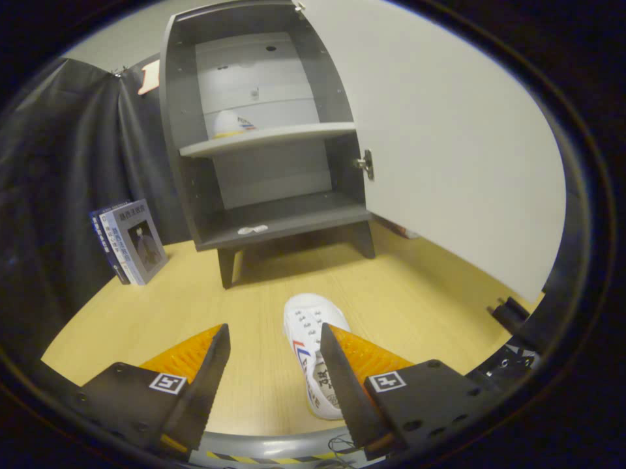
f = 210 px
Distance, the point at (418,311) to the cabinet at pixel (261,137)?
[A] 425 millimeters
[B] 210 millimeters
A
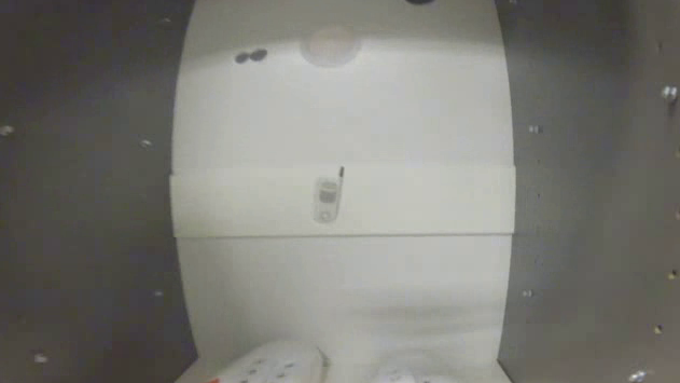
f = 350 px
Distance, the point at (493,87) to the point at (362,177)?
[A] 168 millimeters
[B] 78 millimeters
A
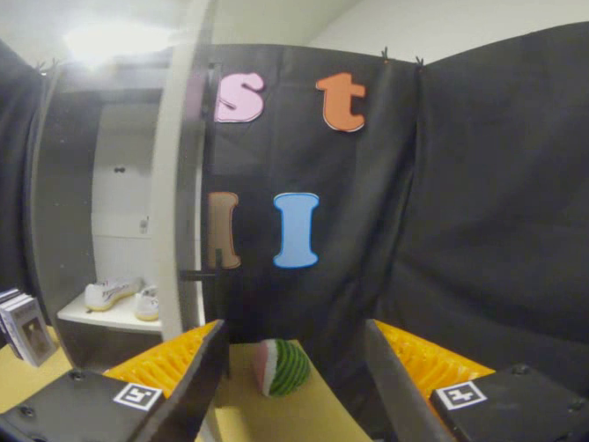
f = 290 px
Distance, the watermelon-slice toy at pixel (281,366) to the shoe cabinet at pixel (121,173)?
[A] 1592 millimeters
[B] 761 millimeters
B
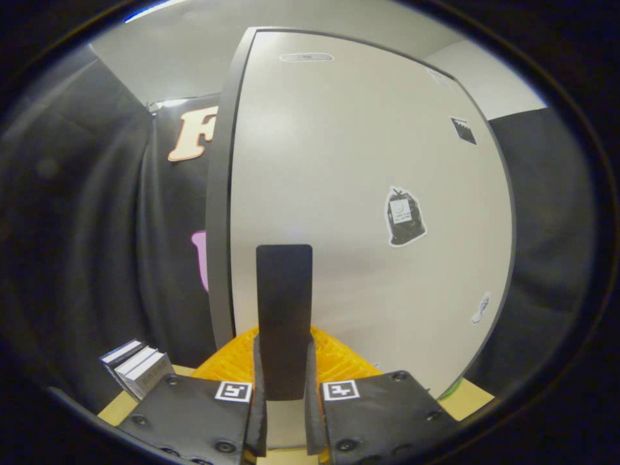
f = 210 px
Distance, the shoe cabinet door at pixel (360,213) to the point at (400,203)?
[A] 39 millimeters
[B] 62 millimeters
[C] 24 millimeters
A
